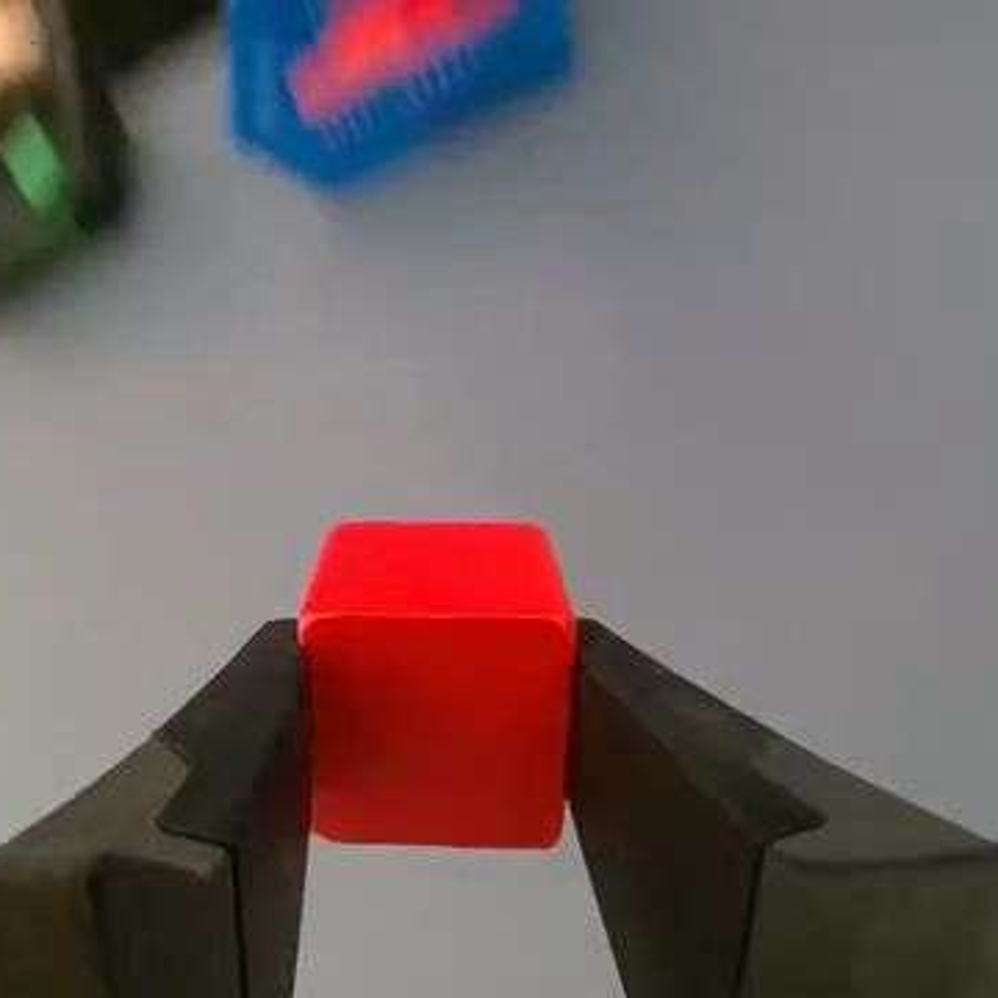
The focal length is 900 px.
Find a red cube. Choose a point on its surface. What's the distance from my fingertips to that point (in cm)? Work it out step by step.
Where the fingertips would meet: at (454, 665), depth ≈ 11.0 cm
Red cube: at (431, 680), depth ≈ 9.5 cm
Ahead = object depth - fingertip depth = 9.5 - 11.0 = -1.5 cm
Right of the fingertips ≈ -0.4 cm
Down from the fingertips ≈ -0.1 cm
Distance = sqrt(ahead^2 + right^2 + down^2) = sqrt((-1.5)^2 + (-0.4)^2 + (-0.1)^2) = 1.6 cm
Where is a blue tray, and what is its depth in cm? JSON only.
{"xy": [400, 79], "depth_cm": 35.3}
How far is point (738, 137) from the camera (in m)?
0.313
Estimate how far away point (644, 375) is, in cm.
30.8
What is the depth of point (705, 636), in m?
0.273
